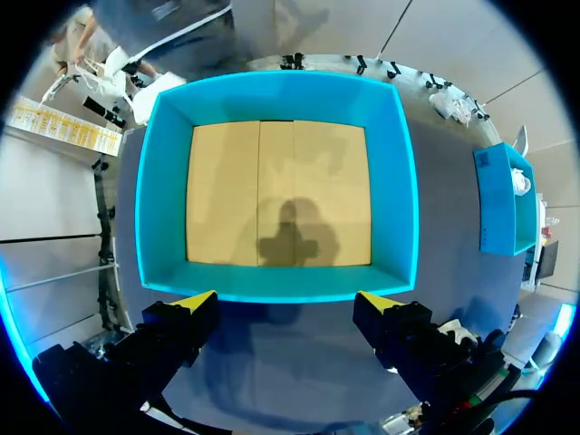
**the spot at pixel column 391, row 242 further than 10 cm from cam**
Yes

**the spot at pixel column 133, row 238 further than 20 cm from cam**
Yes

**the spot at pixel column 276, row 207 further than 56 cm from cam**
No

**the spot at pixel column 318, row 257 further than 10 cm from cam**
Yes

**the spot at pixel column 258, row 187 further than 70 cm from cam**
No

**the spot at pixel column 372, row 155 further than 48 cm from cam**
No

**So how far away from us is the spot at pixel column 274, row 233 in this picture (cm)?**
33.7

